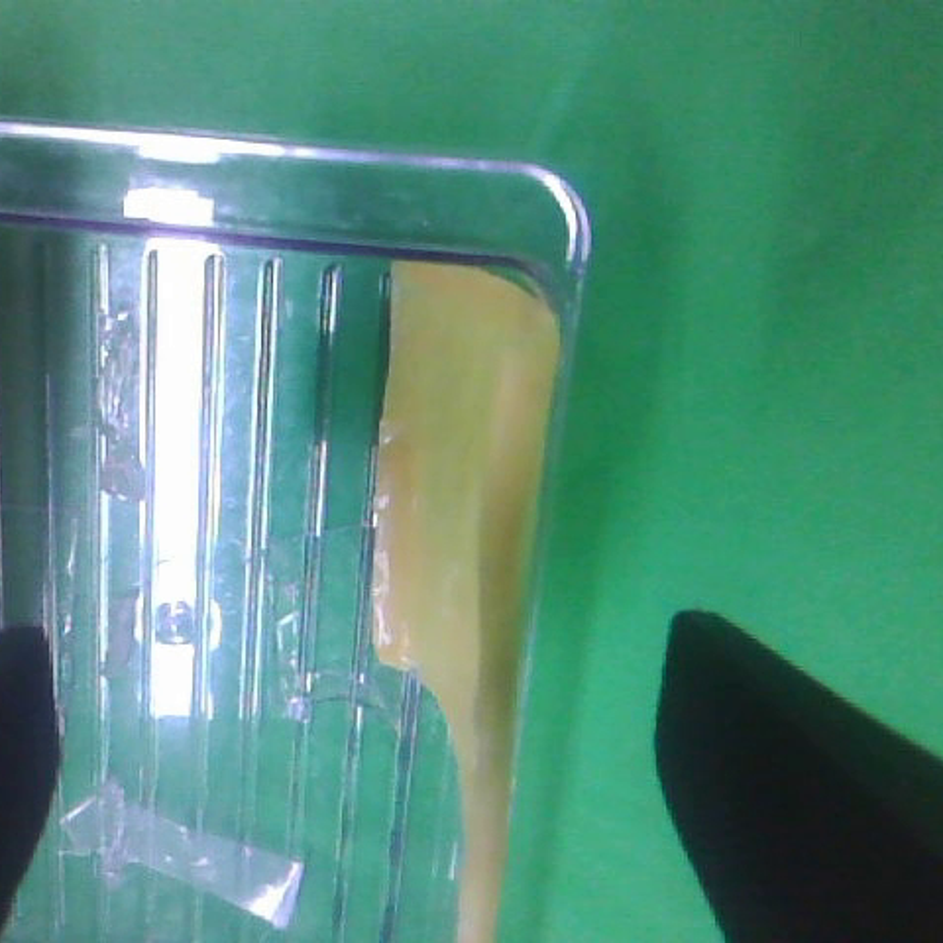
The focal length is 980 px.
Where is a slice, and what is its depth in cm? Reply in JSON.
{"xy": [472, 372], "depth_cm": 16.4}
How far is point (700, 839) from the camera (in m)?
0.110
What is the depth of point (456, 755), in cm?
20.0
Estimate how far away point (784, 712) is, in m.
0.094
